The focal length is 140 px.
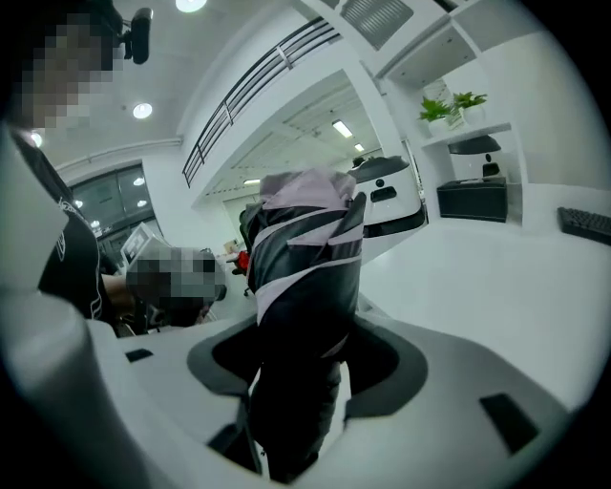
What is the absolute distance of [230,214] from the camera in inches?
185.56

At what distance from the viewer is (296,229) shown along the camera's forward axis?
7.9 cm

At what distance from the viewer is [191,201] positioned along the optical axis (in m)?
3.633

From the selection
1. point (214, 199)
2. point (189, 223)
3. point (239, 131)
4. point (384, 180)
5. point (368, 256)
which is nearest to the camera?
point (384, 180)

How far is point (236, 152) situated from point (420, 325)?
10.250ft

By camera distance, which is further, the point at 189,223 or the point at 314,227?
the point at 189,223

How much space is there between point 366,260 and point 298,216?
42.57 inches

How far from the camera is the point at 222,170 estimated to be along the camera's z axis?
106.93 inches

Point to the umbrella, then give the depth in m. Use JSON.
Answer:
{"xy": [306, 277], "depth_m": 0.075}

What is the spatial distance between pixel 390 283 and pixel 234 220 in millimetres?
5403

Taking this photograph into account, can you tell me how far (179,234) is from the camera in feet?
10.963

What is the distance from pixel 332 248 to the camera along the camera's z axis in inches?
3.12

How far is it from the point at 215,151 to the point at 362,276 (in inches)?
138.72

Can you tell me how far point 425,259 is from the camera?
0.837 feet

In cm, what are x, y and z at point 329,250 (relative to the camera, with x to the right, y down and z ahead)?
(1.3, 0.5, 7.9)

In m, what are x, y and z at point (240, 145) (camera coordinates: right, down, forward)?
(-1.141, -1.678, 2.096)

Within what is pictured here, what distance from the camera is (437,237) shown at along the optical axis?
29.4 cm

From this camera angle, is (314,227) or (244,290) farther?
(244,290)
